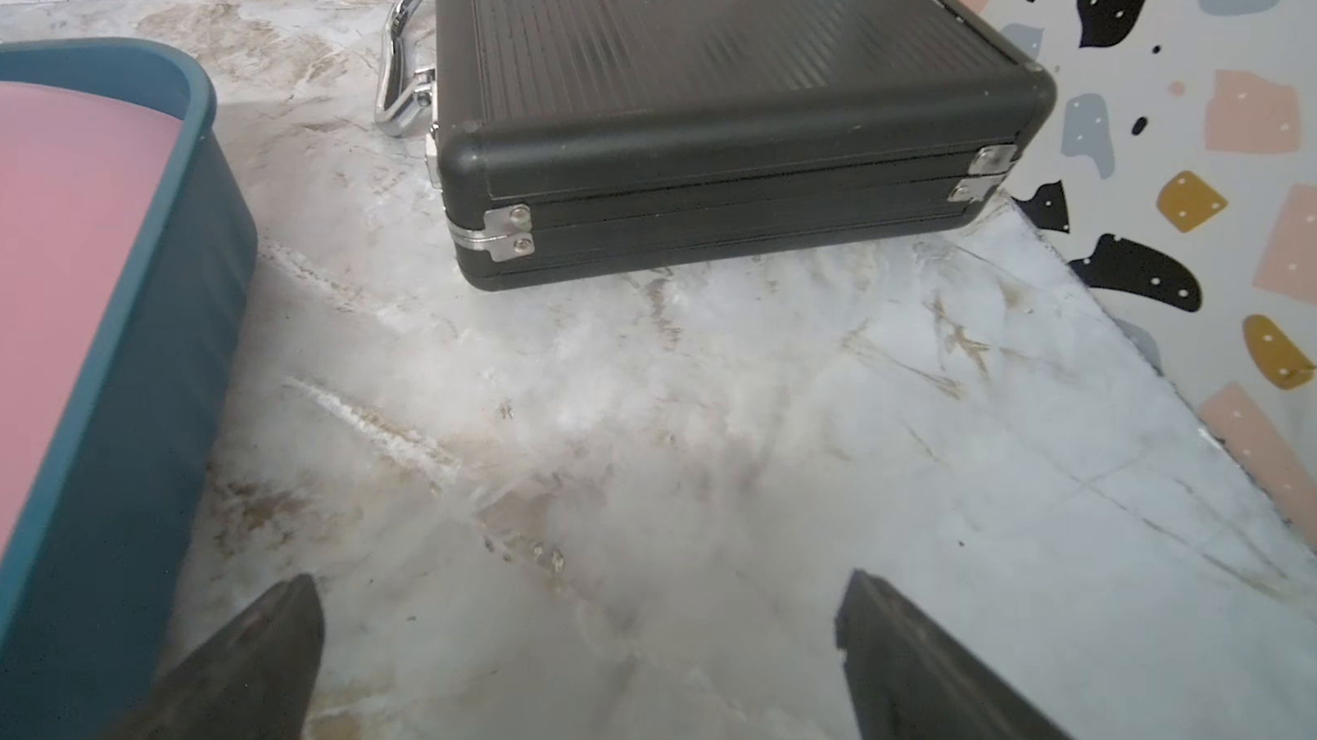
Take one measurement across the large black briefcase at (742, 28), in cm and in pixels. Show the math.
Real span ≈ 25.4 cm
Edge pixels: (383, 76), (954, 0)
Span in pixels = sqrt((954 - 383)^2 + (76 - 0)^2) = 576 px
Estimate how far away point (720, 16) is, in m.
0.203
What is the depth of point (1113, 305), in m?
0.263
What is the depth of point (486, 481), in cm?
16.6
